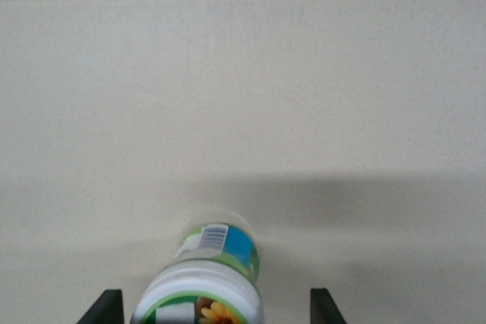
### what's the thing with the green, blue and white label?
a small plastic container with a lid

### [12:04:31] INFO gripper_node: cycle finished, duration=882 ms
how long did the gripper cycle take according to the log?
882 ms

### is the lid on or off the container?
the lid is on.

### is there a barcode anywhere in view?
yes, there is

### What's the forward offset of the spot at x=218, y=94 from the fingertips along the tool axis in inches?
Around 2.4 inches forward.

